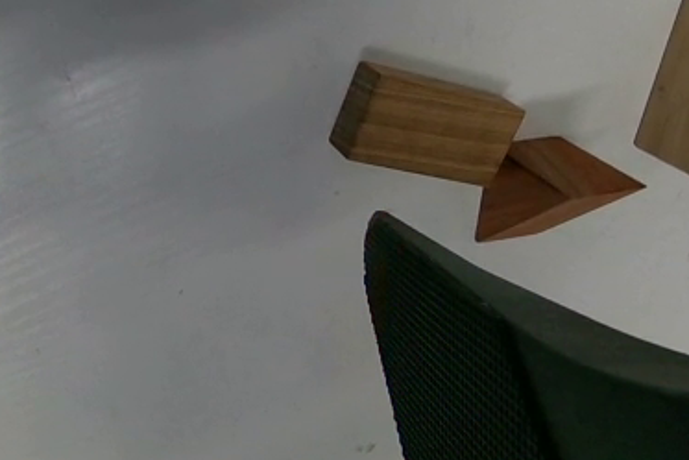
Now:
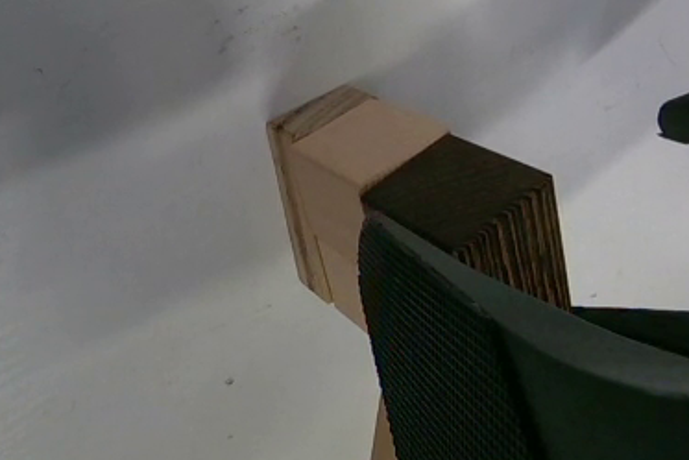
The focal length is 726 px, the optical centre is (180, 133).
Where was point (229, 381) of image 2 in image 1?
out of view
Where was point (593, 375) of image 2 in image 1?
on the gripper
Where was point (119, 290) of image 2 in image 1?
out of view
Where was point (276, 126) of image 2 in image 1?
out of view
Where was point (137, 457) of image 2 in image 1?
out of view
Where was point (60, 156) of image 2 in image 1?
out of view
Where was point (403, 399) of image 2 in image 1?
on the gripper
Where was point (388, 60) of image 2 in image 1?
out of view
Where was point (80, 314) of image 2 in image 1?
out of view
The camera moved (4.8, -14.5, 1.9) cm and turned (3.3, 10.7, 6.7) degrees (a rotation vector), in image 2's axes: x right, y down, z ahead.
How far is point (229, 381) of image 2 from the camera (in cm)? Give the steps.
Match in image 1: out of view, so can't triangulate
Depth by eye ≈ 23.2 cm
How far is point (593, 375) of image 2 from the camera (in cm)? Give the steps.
Match in image 1: it moves with the camera, so can't triangulate
Depth by eye ≈ 6.7 cm
